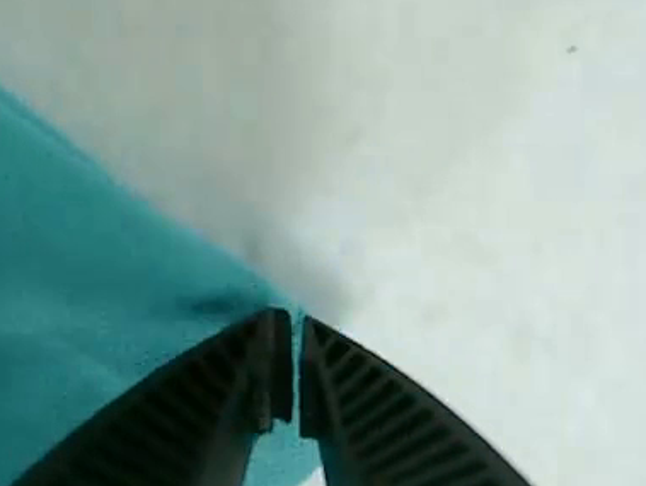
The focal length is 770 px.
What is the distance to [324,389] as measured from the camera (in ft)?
0.374

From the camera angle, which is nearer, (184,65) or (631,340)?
(184,65)

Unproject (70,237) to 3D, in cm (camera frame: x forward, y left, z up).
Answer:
(14.0, 4.6, 0.1)

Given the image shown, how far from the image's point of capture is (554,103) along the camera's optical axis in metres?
0.139

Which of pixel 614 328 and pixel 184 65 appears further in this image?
pixel 614 328

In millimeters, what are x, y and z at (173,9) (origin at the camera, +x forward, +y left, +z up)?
(132, 26, 40)

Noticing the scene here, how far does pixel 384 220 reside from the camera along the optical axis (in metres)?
0.146

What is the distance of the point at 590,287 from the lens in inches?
5.98

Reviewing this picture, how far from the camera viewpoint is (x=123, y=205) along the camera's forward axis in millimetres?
141

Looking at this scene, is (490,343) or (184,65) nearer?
(184,65)

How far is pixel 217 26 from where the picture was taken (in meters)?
0.133

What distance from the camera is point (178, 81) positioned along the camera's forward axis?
0.136 metres

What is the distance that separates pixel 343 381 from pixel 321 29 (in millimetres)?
61

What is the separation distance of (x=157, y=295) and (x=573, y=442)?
0.302 feet

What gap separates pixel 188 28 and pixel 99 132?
25mm

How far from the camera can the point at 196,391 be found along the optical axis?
111 millimetres

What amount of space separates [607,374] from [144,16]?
11.4 centimetres

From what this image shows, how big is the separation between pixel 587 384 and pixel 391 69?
0.253 feet

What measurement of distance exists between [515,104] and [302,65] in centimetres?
3.9

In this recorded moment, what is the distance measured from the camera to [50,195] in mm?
138

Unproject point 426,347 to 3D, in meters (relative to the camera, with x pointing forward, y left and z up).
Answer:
(0.155, -0.021, -0.021)
